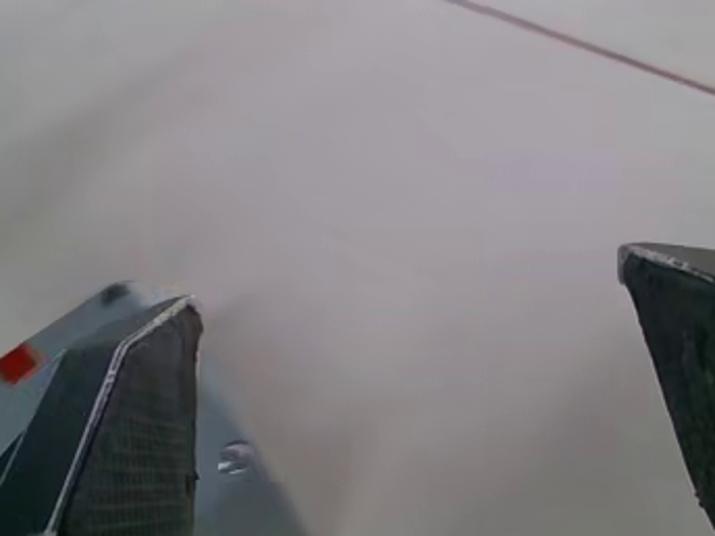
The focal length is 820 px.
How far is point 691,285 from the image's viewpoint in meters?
0.08

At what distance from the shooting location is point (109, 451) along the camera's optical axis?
0.07 m

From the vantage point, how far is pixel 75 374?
0.08 m

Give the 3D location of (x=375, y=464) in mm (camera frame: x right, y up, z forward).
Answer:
(5, -49, 204)

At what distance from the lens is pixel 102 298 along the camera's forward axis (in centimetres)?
19.4

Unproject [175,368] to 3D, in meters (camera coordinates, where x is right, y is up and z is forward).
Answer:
(-0.021, -0.012, 0.095)

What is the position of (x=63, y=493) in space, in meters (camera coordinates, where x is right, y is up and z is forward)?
(-0.023, -0.018, 0.063)

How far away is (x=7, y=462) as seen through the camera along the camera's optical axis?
0.07 meters

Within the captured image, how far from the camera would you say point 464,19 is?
1.156ft

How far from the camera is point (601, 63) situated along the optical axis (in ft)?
1.02

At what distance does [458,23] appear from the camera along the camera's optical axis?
35.1 cm

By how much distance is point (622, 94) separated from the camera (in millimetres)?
296
